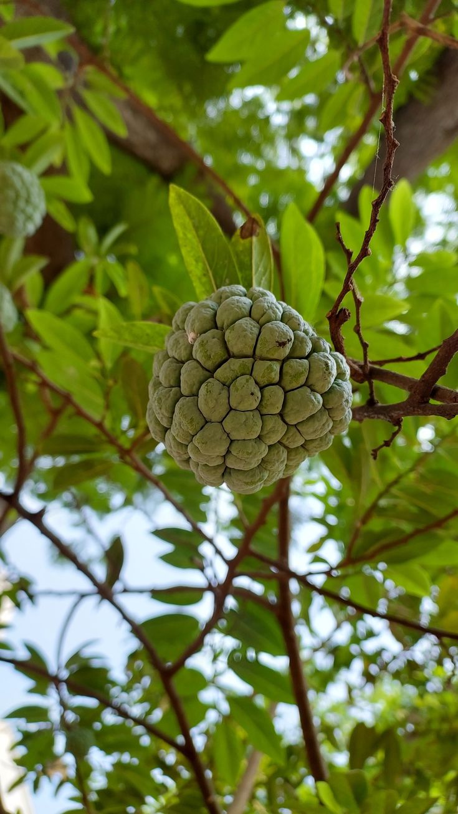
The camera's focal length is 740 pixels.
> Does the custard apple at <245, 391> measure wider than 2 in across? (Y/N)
Y
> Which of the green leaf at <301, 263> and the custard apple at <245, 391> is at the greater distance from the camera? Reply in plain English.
For the green leaf at <301, 263> versus the custard apple at <245, 391>, the deeper object is the green leaf.
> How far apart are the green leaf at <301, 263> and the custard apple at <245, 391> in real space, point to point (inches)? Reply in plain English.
Straight-line distance, the green leaf at <301, 263> to the custard apple at <245, 391>: 4.6 in.
